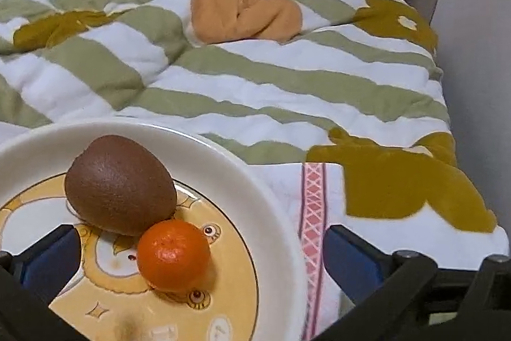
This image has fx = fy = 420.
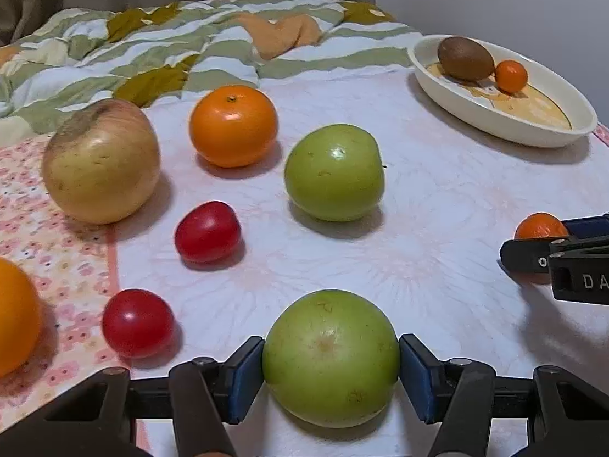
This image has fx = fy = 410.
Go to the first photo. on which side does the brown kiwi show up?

left

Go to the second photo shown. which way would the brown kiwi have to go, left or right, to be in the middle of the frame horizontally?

left

